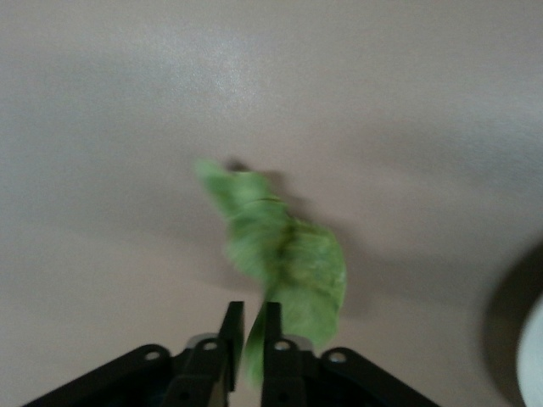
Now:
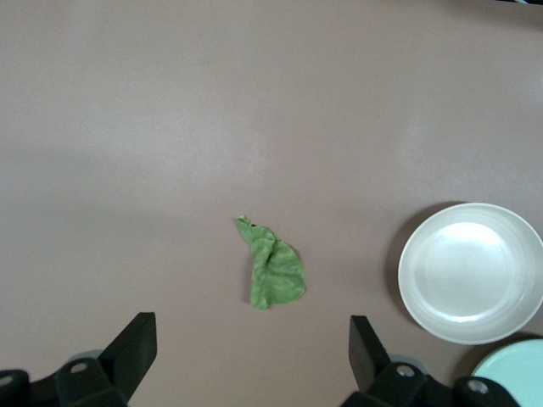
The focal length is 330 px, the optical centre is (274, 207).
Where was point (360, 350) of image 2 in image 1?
on the gripper
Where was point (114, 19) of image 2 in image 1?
out of view
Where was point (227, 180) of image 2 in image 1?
[182, 135]
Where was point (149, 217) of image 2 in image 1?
[56, 198]
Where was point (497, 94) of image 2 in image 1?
out of view
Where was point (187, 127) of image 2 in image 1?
[98, 24]
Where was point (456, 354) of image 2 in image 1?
out of view
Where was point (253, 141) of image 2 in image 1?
[229, 53]
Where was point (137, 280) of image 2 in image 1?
[52, 295]
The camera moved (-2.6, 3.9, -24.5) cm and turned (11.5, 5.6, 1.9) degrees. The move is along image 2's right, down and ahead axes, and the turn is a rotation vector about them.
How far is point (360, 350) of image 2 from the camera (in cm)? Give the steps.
Match in image 1: it moves with the camera, so can't triangulate
Estimated depth: about 12.9 cm
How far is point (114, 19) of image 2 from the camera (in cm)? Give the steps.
Match in image 1: out of view, so can't triangulate
Estimated depth: about 48.8 cm
